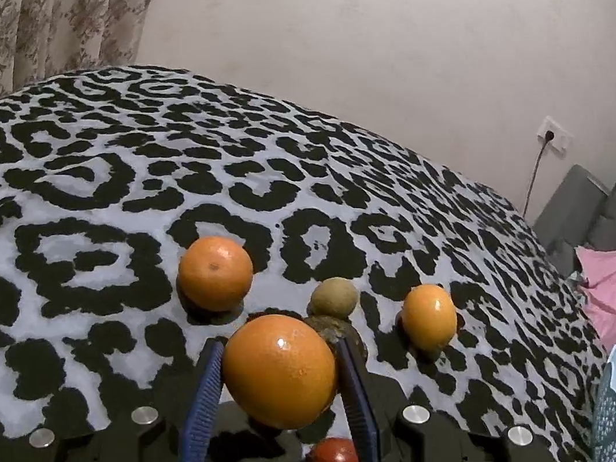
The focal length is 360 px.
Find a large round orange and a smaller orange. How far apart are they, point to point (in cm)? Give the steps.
Large round orange: pixel (278, 366), depth ~ 10.4 cm
Smaller orange: pixel (429, 314), depth ~ 20.7 cm
Gap in the image plane ~ 9.4 cm
Depth gap = 20.7 - 10.4 = 10.3 cm
Distance = sqrt(gap in the image plane**2 + depth gap**2) = sqrt(9.4**2 + 10.3**2) = 13.9 cm
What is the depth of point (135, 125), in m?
0.300
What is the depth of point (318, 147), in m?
0.388
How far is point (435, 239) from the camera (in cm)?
32.7
